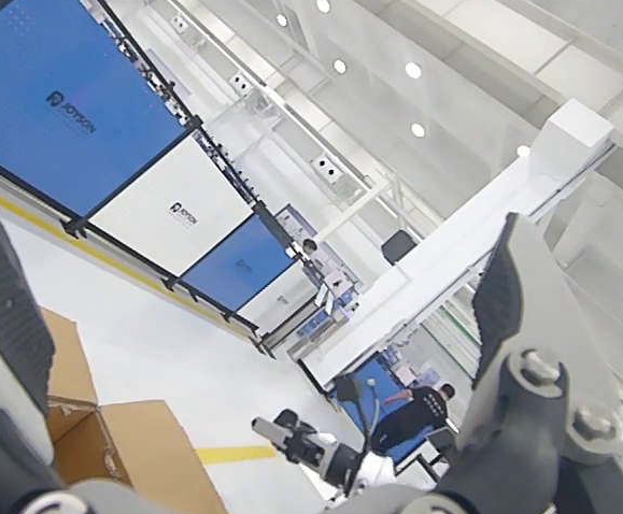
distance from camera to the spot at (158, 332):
3.67 m.
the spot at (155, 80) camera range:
2.90 m.
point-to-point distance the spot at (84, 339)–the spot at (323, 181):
8.31 m.
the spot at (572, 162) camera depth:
7.72 m.
